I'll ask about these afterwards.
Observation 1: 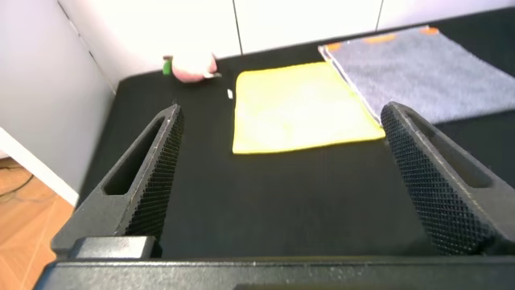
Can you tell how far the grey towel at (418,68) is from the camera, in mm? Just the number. 626
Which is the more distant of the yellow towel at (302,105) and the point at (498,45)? point at (498,45)
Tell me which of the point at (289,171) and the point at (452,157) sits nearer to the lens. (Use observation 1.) point at (452,157)
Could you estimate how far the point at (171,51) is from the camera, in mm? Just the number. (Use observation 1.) 701
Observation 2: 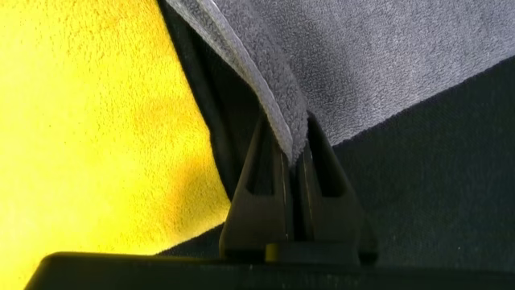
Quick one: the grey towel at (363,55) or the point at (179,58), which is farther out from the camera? grey towel at (363,55)
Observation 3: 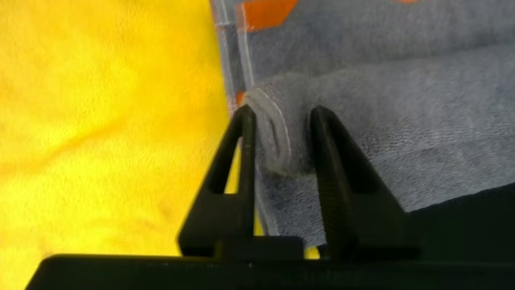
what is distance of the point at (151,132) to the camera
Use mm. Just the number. 176
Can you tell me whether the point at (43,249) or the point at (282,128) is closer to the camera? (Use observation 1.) point at (282,128)
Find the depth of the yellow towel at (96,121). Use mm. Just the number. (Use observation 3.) 176
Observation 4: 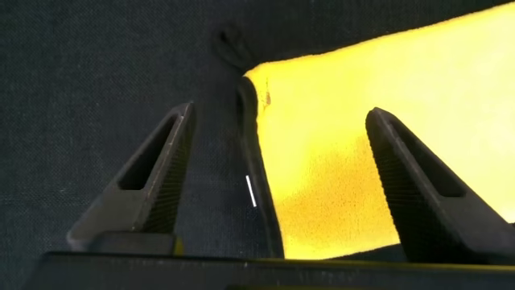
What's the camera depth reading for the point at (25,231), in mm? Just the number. 184
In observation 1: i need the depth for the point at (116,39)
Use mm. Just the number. 657
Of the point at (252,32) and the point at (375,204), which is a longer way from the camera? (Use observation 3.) point at (252,32)
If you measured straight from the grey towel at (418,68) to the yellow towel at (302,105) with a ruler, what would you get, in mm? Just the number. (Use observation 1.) 314
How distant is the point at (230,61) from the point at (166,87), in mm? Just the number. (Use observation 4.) 50
